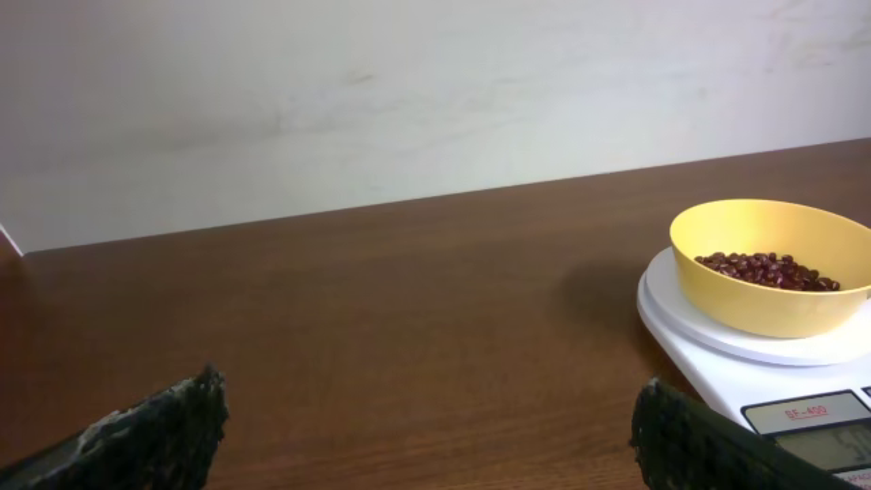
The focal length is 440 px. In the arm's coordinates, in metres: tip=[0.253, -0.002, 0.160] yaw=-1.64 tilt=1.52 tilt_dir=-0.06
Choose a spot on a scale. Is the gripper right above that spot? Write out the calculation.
Scale: pixel (787, 385)
Spot straight below the gripper: below the picture
Error right in the picture: about 0.193 m
Error up in the picture: about 0.124 m
Picture right, in the arm's axes = (cos(yaw), sin(yaw)) = (cos(-1.64), sin(-1.64)) = (-0.069, -0.998)
Picture up, in the arm's axes = (-sin(yaw), cos(yaw)) = (0.998, -0.069)
Move = error right * picture right + error up * picture up = 0.193 * (-0.069, -0.998) + 0.124 * (0.998, -0.069) = (0.110, -0.201) m
Target = tip + move = (0.253, -0.002) + (0.110, -0.201) = (0.363, -0.203) m
Distance to move = sqrt(0.110^2 + (-0.201)^2) = 0.229 m
Lined up (within 0.02 m)? 0.229 >= 0.02, so no
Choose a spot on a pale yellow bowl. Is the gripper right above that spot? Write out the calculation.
Pale yellow bowl: pixel (739, 225)
Spot straight below the gripper: below the picture
Error right in the picture: about 0.225 m
Error up in the picture: about 0.242 m
Picture right, in the arm's axes = (cos(yaw), sin(yaw)) = (cos(-1.64), sin(-1.64)) = (-0.069, -0.998)
Picture up, in the arm's axes = (-sin(yaw), cos(yaw)) = (0.998, -0.069)
Move = error right * picture right + error up * picture up = 0.225 * (-0.069, -0.998) + 0.242 * (0.998, -0.069) = (0.226, -0.241) m
Target = tip + move = (0.253, -0.002) + (0.226, -0.241) = (0.479, -0.243) m
Distance to move = sqrt(0.226^2 + (-0.241)^2) = 0.330 m
Lined up (within 0.02 m)? 0.330 >= 0.02, so no
